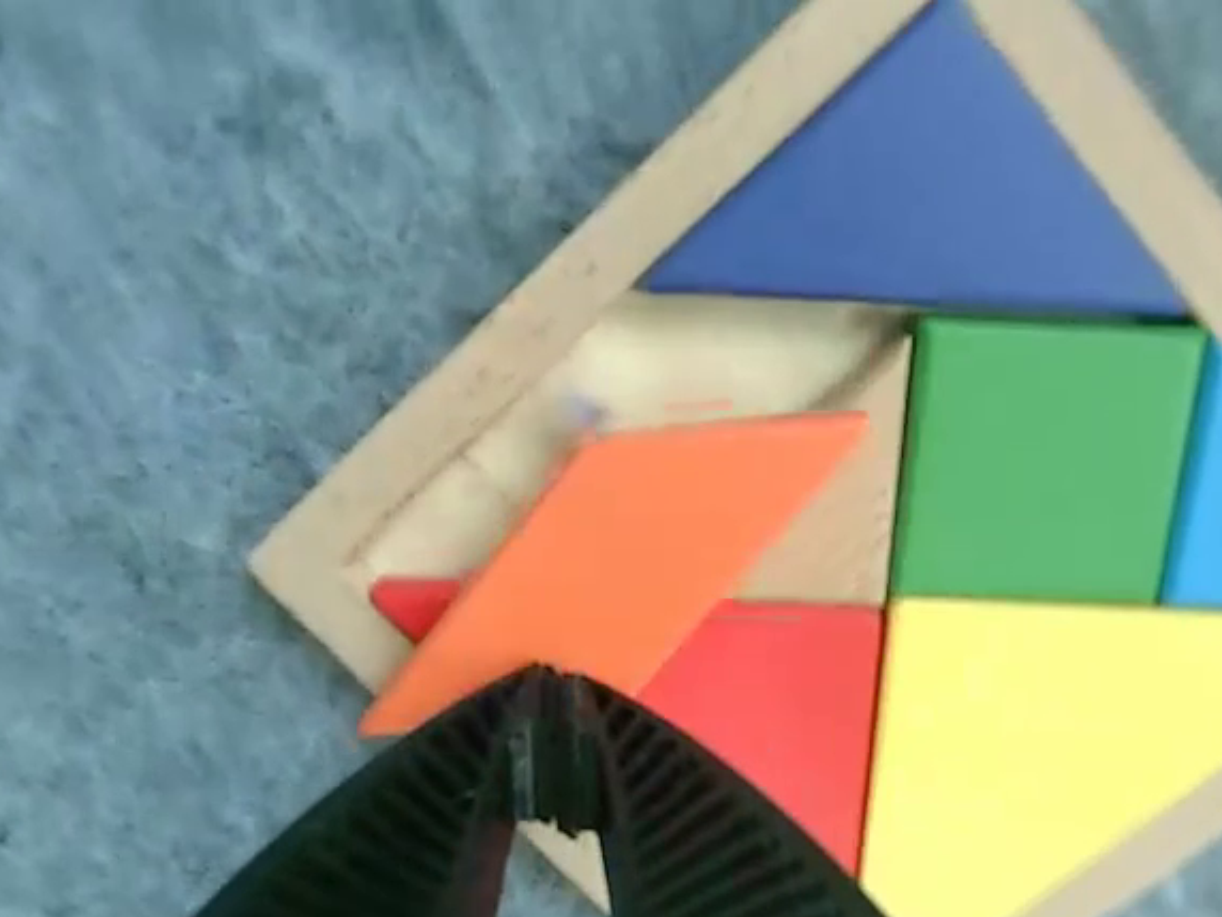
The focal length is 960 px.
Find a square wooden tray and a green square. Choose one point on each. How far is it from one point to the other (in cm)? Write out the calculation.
Square wooden tray: at (552, 281), depth: about 11.7 cm
Green square: at (1047, 458), depth: about 12.1 cm
Offset in the image plane: about 6.5 cm
Depth offset = 12.1 - 11.7 = 0.4 cm
Total distance = sqrt(offset in the image plane^2 + depth offset^2) = sqrt(6.5^2 + 0.4^2) = 6.5 cm
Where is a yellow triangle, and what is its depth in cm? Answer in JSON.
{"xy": [1069, 736], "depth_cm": 13.1}
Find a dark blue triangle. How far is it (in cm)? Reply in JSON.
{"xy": [917, 193], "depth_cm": 11.3}
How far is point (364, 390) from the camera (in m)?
0.128
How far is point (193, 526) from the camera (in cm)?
13.3
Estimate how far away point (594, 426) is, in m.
0.123
